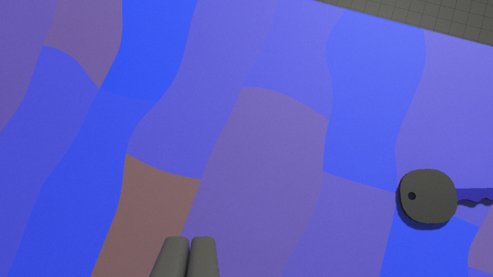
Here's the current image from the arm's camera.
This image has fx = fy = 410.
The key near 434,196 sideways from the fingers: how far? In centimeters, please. right 11.2
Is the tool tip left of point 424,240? Yes
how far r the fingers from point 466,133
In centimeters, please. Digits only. 18.1
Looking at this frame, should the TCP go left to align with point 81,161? Yes
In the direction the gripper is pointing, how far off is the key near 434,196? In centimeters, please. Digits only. 9.9
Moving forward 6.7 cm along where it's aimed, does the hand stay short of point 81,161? Yes
